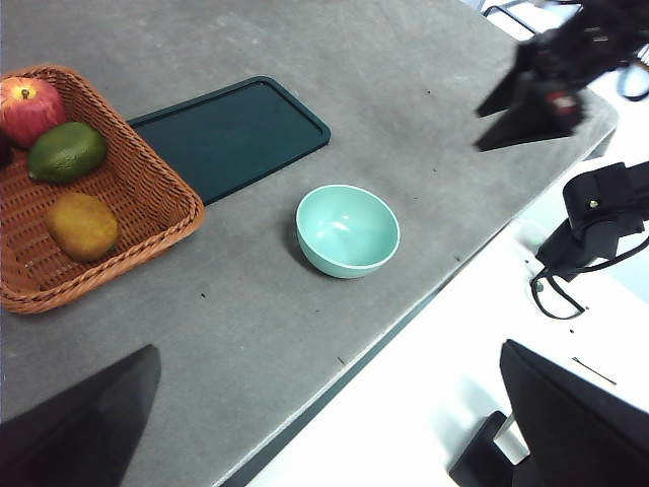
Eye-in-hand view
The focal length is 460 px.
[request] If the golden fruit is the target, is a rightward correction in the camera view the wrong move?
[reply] yes
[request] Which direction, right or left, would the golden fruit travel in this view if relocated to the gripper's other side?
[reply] right
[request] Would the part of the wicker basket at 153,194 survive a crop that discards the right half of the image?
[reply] yes
